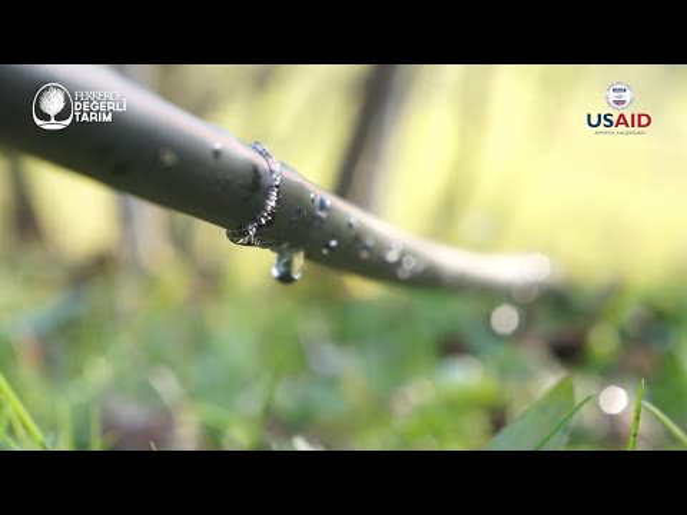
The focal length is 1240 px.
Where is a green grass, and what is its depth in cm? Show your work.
Pixel: (636, 418)
Edges: (631, 449), (641, 379)
Size in the image = √((641 − 631)² + (449 − 379)²) = 71 px
Real size ≈ 1.4 cm
Depth = focal length × real size ÷ size in the image = 1240 × 1.4 ÷ 71 = 24.5 cm
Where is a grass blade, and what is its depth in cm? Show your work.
Pixel: (540, 422)
Edges: (487, 449), (574, 394)
Size in the image = √((574 − 487)² + (449 − 394)²) = 103 px
Real size ≈ 2.2 cm
Depth = focal length × real size ÷ size in the image = 1240 × 2.2 ÷ 103 = 26.5 cm
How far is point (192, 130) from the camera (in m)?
0.205
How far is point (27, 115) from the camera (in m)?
0.193
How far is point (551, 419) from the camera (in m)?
0.256
